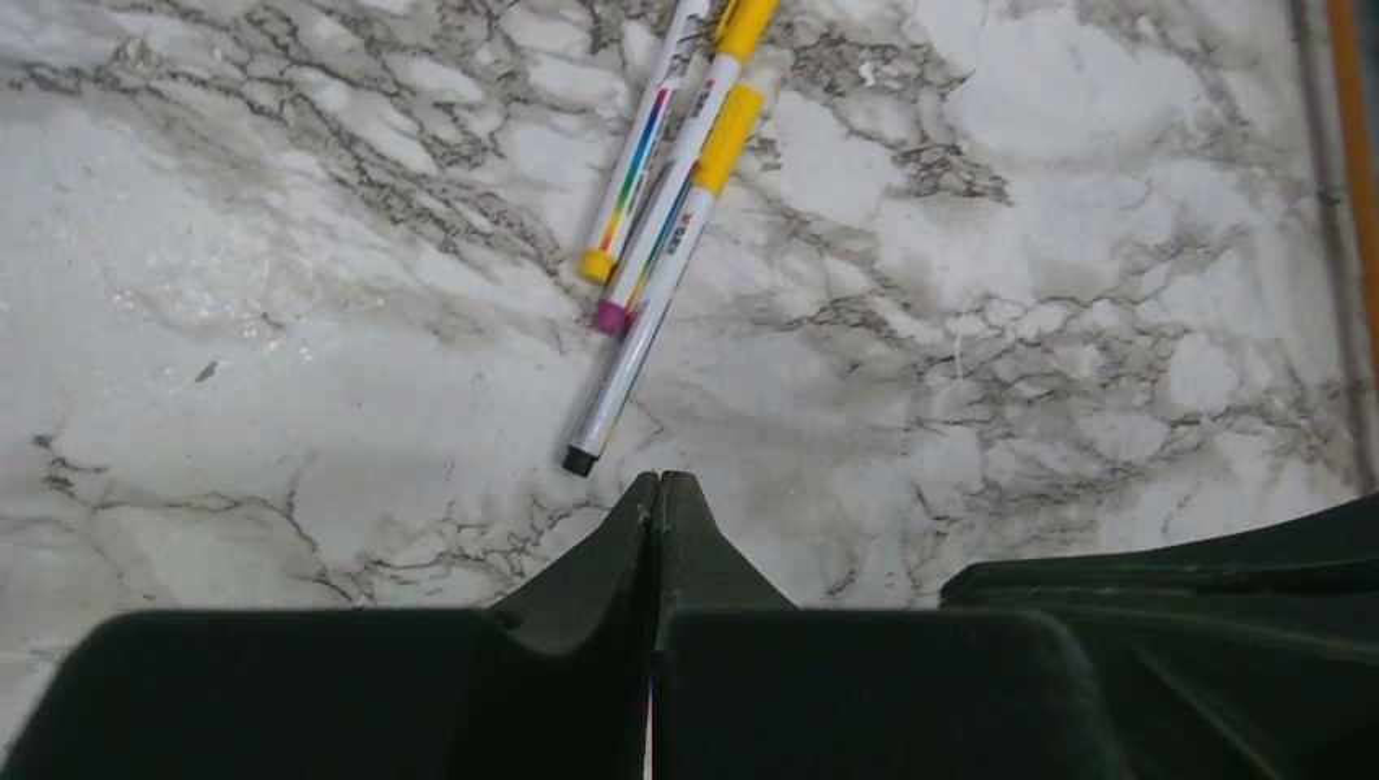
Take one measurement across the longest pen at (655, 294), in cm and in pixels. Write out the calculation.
Physical size ≈ 13.8 cm
Opposite edges: (574, 473), (750, 87)
Size in pixels = √((750 - 574)² + (473 - 87)²) = 424 px
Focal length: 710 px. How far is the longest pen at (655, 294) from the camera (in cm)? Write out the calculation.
Distance from the camera = focal length × physical size / size in pixels = 710 × 13.8 / 424 = 23.1 cm
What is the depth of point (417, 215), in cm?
19.8
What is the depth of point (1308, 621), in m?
0.132
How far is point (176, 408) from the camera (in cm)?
17.4
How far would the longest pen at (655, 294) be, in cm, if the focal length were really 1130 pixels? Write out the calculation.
Distance from the camera = focal length × physical size / size in pixels = 1130 × 13.8 / 424 = 36.8 cm
